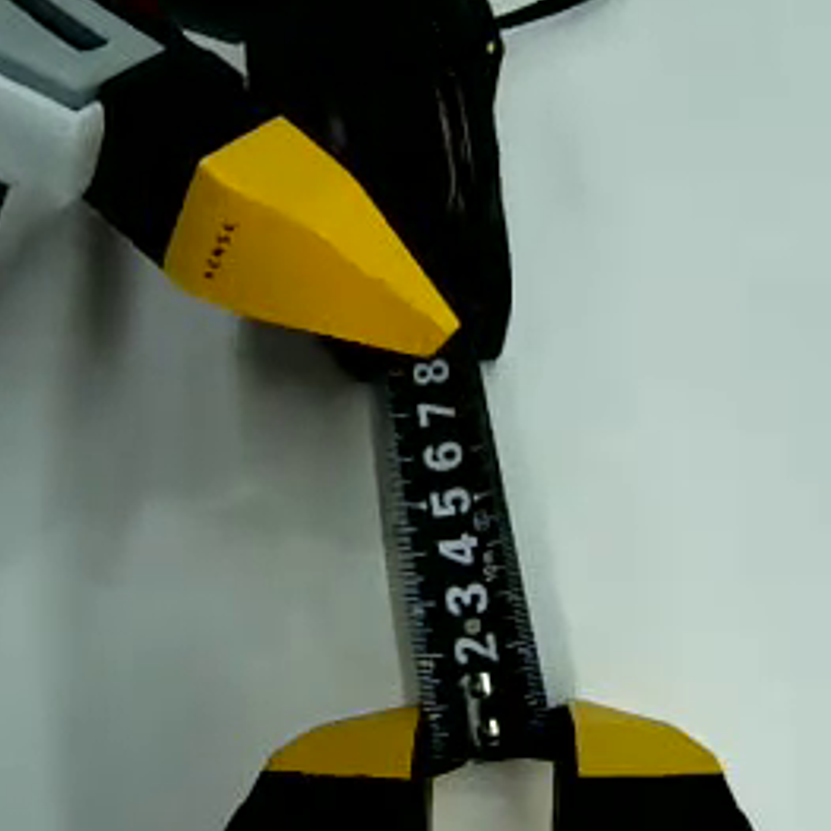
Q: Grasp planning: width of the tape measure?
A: My estimate is 2.2 centimetres.
